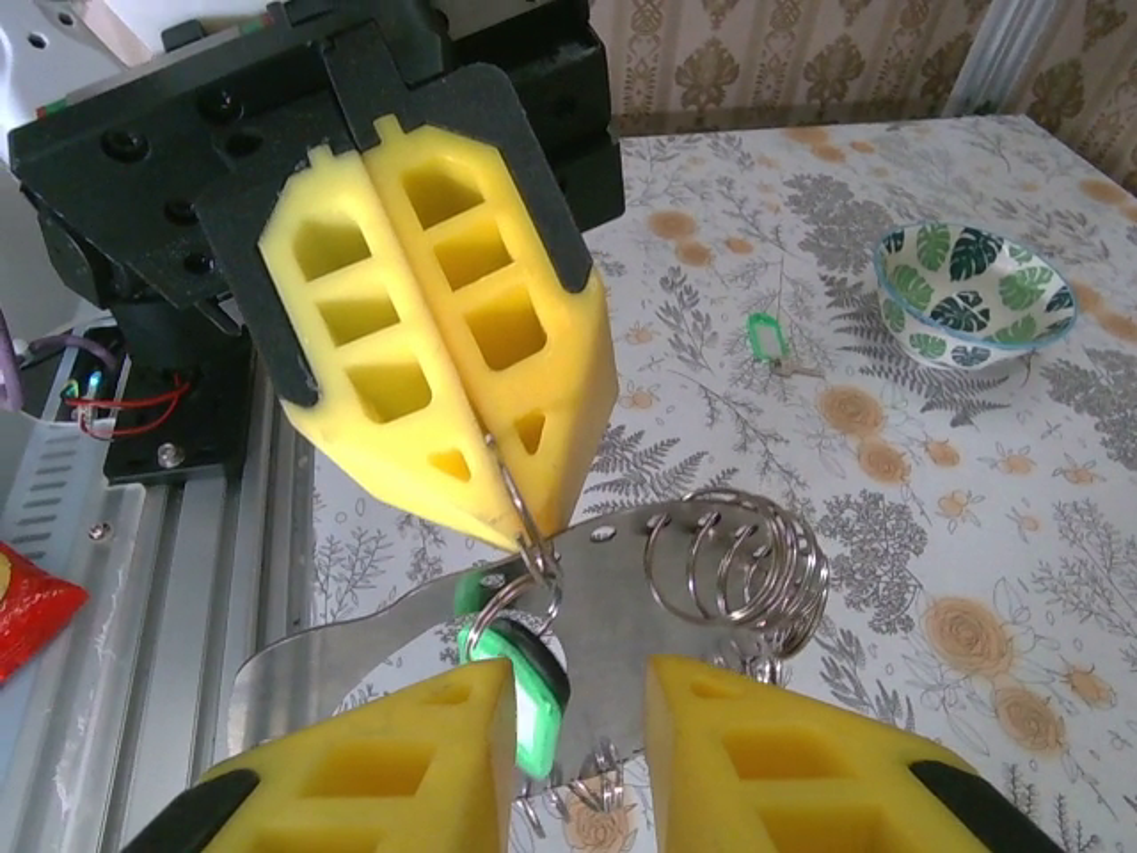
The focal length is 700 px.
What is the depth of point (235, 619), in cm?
32.7
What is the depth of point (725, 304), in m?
0.491
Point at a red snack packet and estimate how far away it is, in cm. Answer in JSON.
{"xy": [41, 603], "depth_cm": 30.8}
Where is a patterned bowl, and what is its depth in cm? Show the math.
Position in the image: (969, 301)
Edge pixels: (878, 295), (1073, 295)
Apparent size = 1073 − 878 = 195 px
True size ≈ 12.2 cm
Depth = focal length × true size ÷ apparent size = 700 × 12.2 ÷ 195 = 43.8 cm
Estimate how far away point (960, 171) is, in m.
0.633
